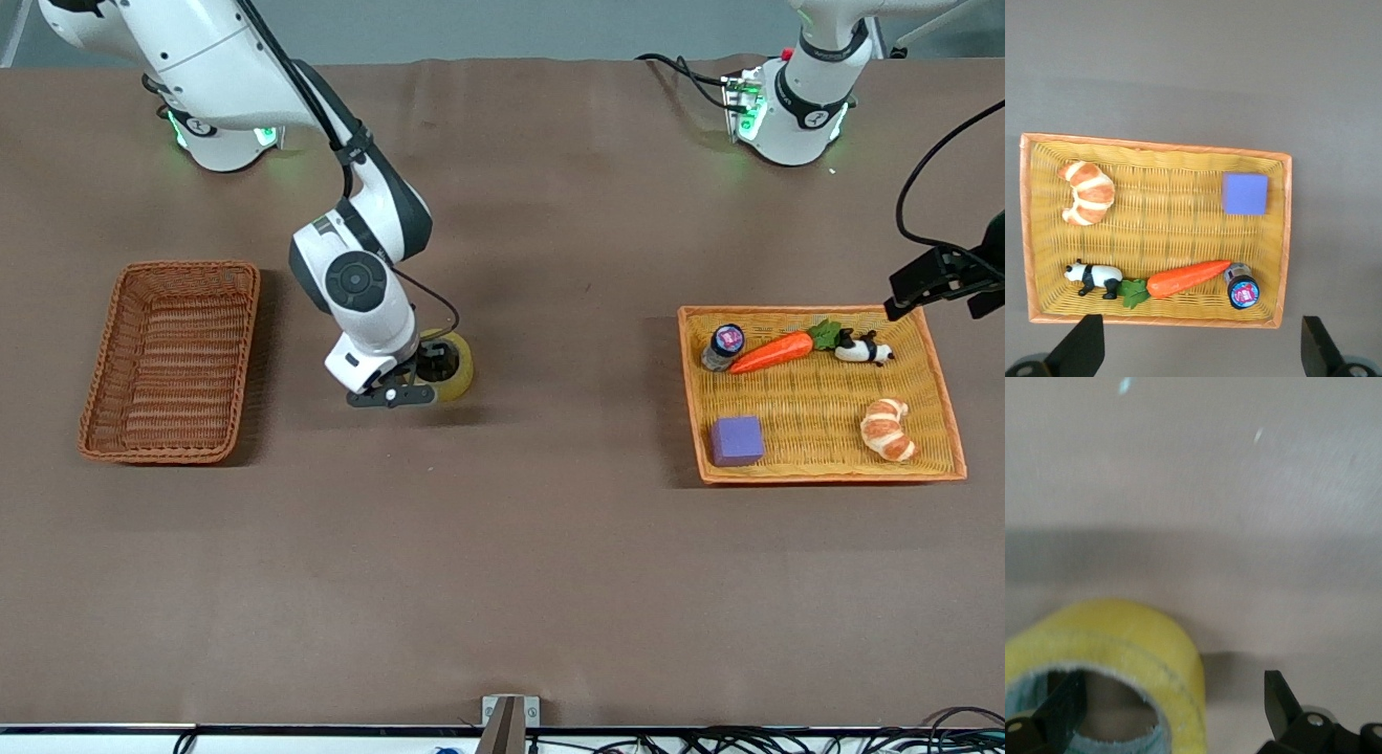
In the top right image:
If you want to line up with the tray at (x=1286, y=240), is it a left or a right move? I'm going with right.
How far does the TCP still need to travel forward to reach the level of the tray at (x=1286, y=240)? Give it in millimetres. Approximately 363 millimetres.
